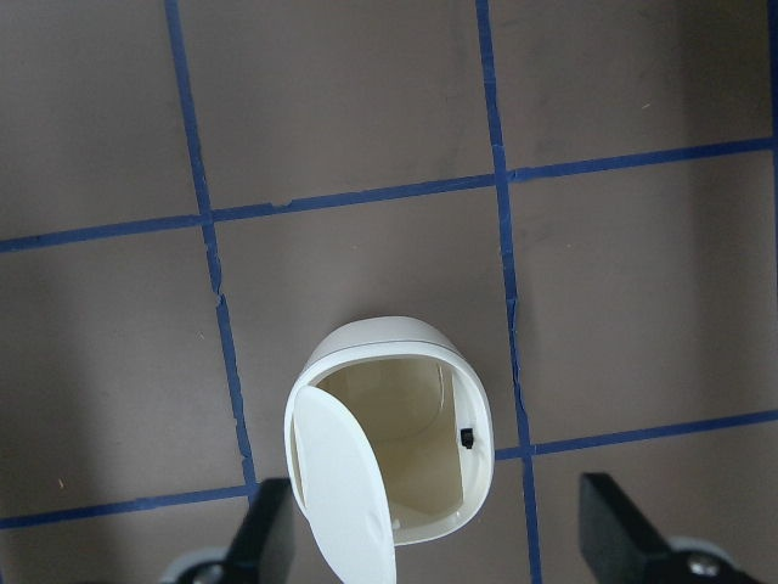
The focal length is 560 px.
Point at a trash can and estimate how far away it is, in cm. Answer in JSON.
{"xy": [390, 443], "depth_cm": 47.8}
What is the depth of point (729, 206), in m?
0.47
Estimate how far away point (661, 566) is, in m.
0.11
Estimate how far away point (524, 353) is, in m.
0.49
